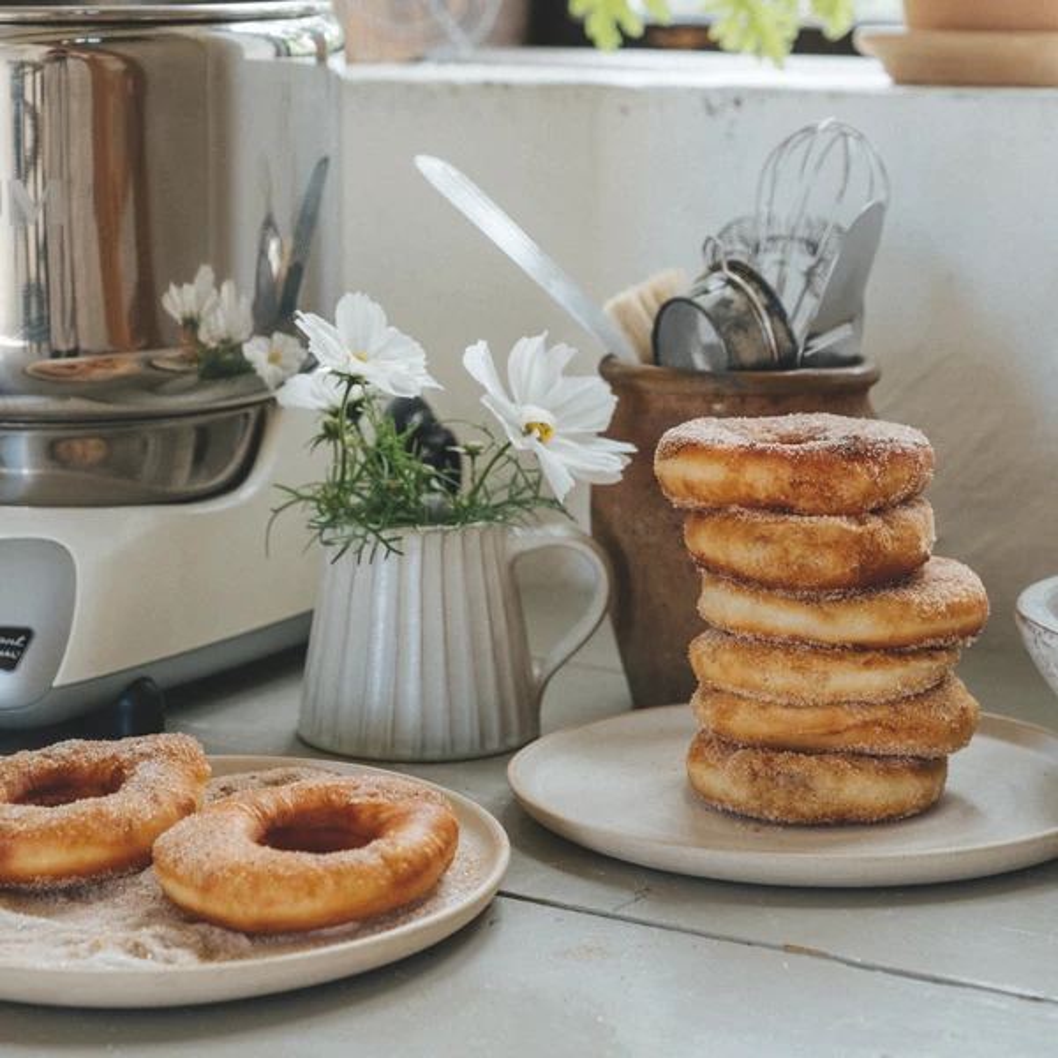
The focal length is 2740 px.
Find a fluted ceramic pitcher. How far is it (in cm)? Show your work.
Pixel: (436, 644)
Opposite edges: (298, 725), (602, 556)
Size in pixels = √((602 − 298)² + (725 − 556)²) = 348 px
Physical size ≈ 13.8 cm
Distance from the camera = focal length × physical size / size in pixels = 2740 × 13.8 / 348 = 108.7 cm
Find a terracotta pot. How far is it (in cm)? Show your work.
Pixel: (662, 526)
Opposite edges: (633, 702), (746, 371)
Size in pixels = √((746 − 633)² + (702 − 371)²) = 350 px
Physical size ≈ 14.4 cm
Distance from the camera = focal length × physical size / size in pixels = 2740 × 14.4 / 350 = 112.7 cm
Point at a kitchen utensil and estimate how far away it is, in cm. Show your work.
Pixel: (812, 210)
Opposite edges: (794, 334), (840, 122)
Size in pixels = √((840 − 794)² + (334 − 122)²) = 217 px
Physical size ≈ 10.1 cm
Distance from the camera = focal length × physical size / size in pixels = 2740 × 10.1 / 217 = 127.5 cm
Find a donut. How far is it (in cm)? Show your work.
Pixel: (309, 854)
Opposite edges: (157, 875), (457, 829)
Size in pixels = √((457 − 157)² + (875 − 829)²) = 304 px
Physical size ≈ 10.1 cm
Distance from the camera = focal length × physical size / size in pixels = 2740 × 10.1 / 304 = 91.0 cm
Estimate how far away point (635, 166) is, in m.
1.347
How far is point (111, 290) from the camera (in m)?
1.053
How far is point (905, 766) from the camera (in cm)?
99.6
